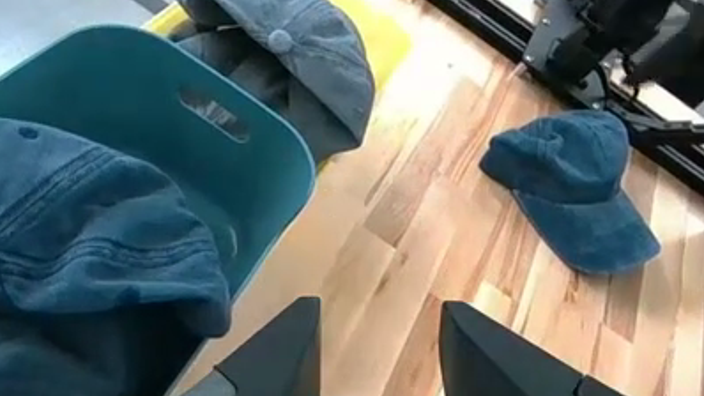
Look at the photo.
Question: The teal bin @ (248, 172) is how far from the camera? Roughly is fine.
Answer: 0.43 m

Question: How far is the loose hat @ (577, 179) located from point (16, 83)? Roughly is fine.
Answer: 0.52 m

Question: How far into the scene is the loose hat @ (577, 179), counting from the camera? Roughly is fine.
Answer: 0.61 m

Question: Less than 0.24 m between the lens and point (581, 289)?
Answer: Nope

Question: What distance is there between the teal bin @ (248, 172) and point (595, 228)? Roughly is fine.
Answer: 0.39 m

